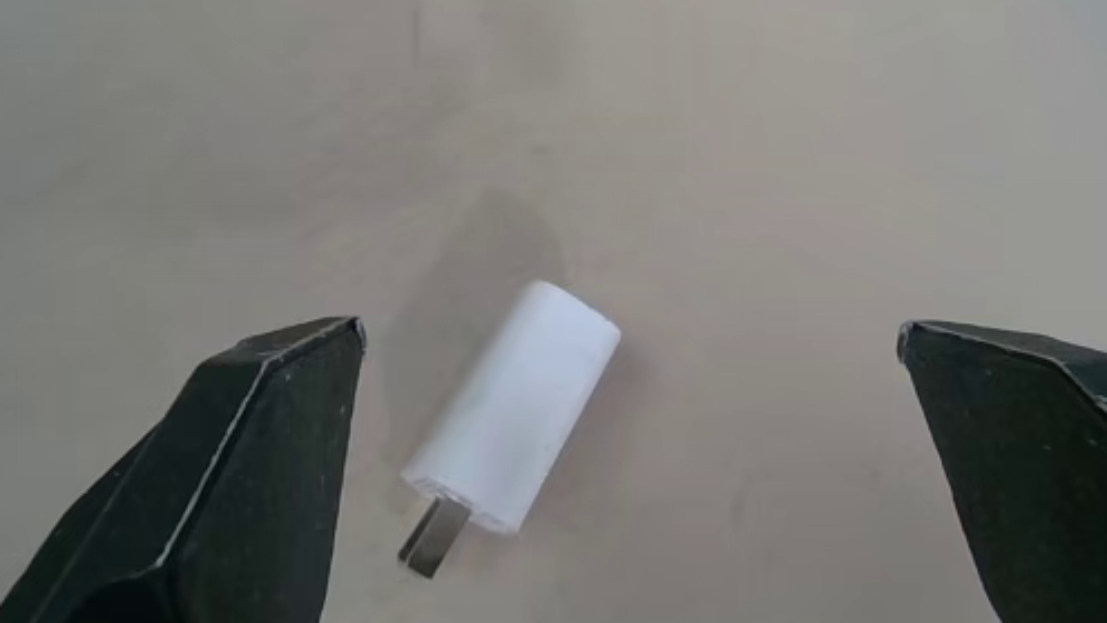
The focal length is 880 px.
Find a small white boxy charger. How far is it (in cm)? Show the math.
Position in the image: (514, 405)
Edge pixels: (449, 404), (550, 470)
Apparent span = √((550 − 449)² + (470 − 404)²) = 121 px
Real span ≈ 2.3 cm
Distance = focal length × real span / apparent span = 880 × 2.3 / 121 = 16.7 cm
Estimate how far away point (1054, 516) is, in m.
0.075
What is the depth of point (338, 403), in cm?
9.7
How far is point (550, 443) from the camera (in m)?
0.169
